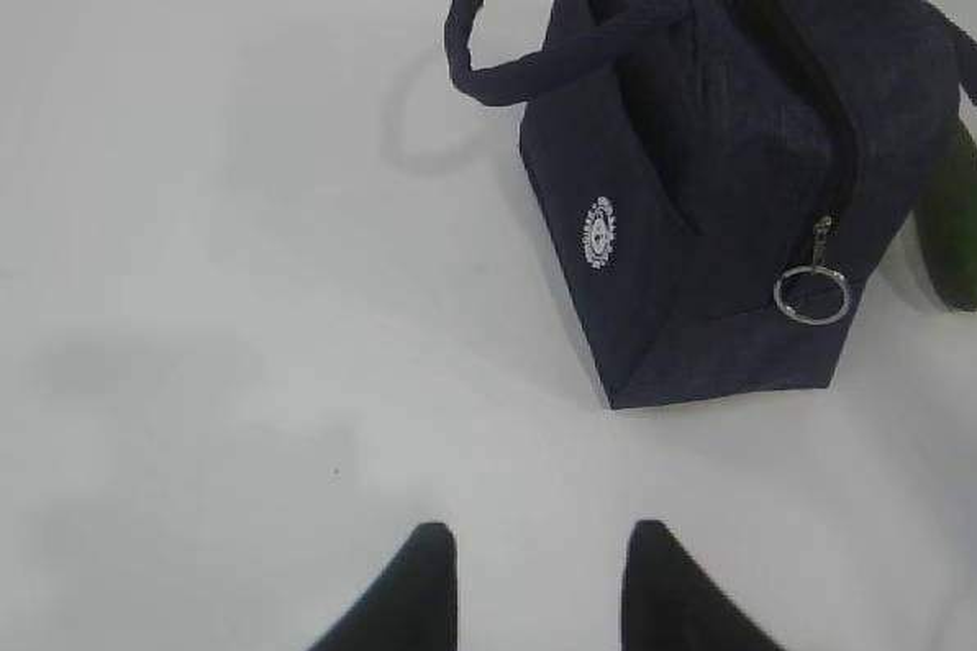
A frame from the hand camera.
So is the small white round logo at [599, 228] closer to the fingertips, or the bag at [730, 154]?
Answer:
The bag — that one's closer.
